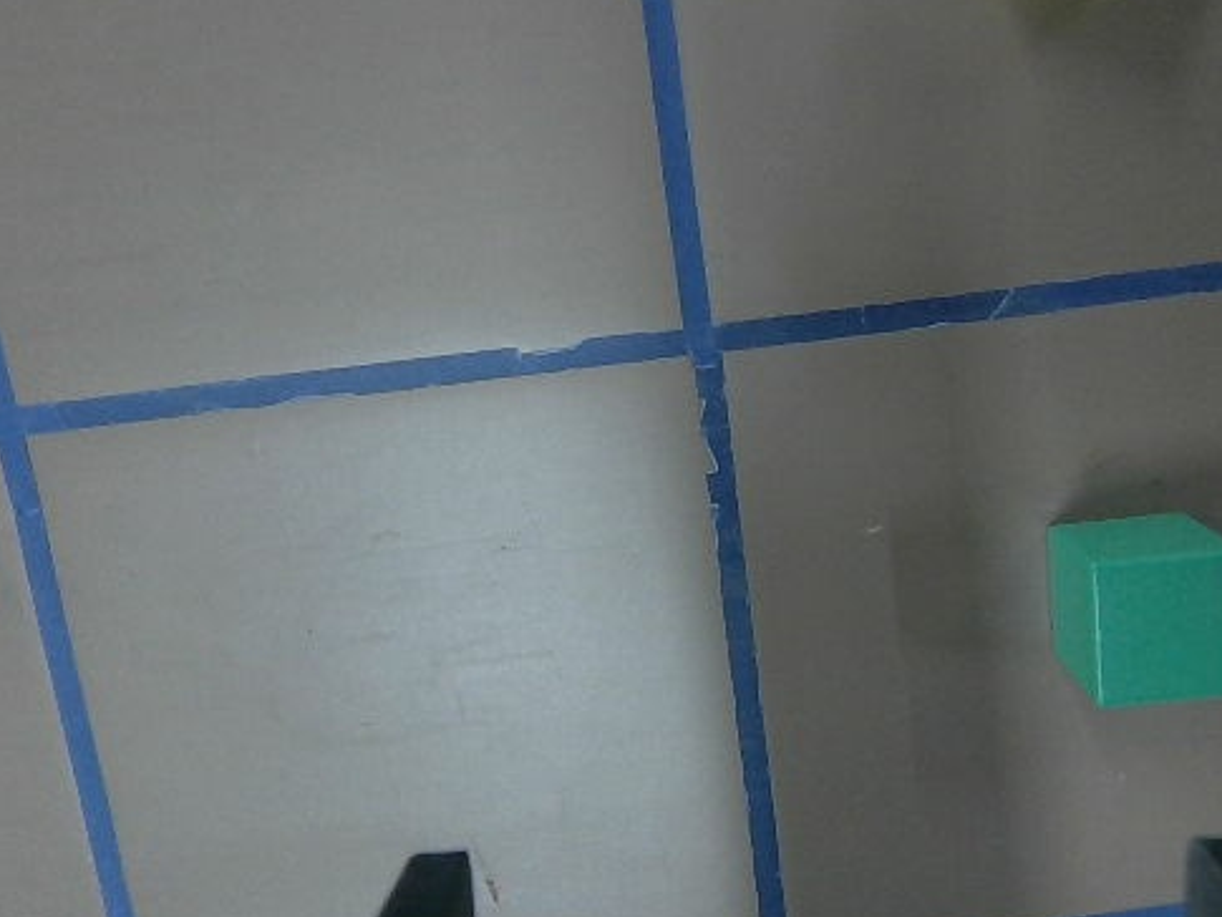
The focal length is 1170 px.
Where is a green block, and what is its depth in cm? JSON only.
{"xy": [1145, 588], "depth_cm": 36.8}
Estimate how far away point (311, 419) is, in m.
0.402
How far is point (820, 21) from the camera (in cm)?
38.2
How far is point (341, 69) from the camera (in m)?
0.381
